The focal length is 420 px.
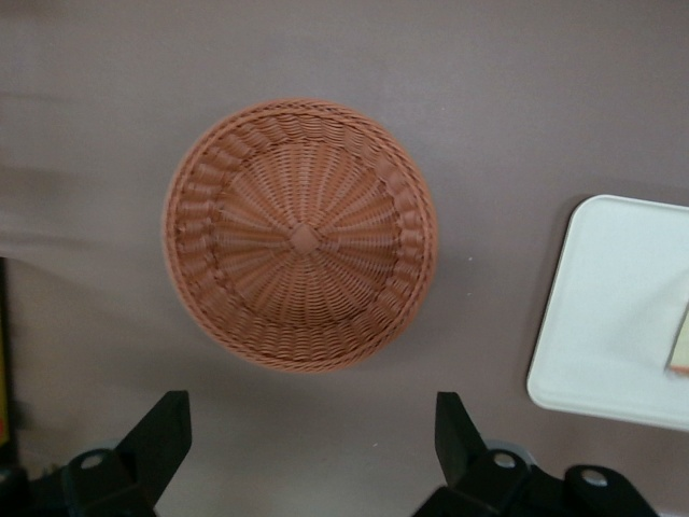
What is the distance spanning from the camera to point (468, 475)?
0.10 m

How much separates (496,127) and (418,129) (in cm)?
8.6

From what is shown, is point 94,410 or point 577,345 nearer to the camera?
point 577,345

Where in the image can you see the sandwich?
[683, 345]

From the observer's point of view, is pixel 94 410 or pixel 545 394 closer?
pixel 545 394

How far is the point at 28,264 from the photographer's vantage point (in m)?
0.52

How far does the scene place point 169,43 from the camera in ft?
1.50

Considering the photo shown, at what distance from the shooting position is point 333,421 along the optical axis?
0.55 meters

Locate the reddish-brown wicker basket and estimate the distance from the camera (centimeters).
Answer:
[303, 236], 48.0 centimeters

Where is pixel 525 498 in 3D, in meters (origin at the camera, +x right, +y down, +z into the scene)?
(0.041, 0.054, 0.096)

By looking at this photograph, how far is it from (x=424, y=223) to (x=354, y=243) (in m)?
0.09

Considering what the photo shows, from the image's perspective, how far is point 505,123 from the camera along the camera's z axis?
0.46 m

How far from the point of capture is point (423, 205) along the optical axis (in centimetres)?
42.5

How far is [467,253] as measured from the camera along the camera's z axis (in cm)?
48.9

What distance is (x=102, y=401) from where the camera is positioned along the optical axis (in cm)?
55.7

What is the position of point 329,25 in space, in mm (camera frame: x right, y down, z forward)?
(-19, -255, 444)

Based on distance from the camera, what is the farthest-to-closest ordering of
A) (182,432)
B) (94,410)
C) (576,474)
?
1. (94,410)
2. (182,432)
3. (576,474)

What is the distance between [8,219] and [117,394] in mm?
258

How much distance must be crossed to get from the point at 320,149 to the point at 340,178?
39 mm
